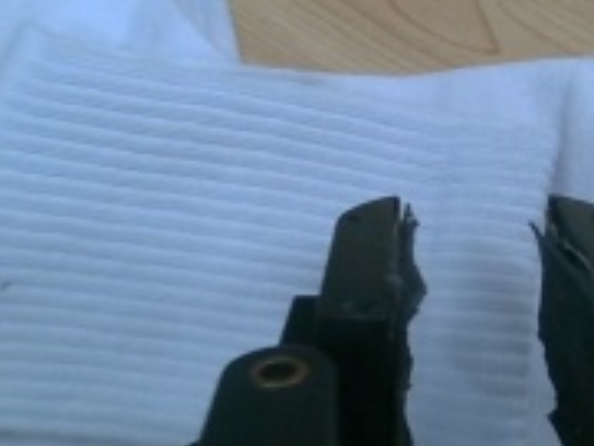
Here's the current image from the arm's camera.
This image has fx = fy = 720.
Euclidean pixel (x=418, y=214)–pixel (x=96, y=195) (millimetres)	59
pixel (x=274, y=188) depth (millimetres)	139
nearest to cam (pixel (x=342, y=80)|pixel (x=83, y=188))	pixel (x=83, y=188)
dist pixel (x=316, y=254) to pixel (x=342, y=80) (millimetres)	48
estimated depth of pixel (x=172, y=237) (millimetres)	136
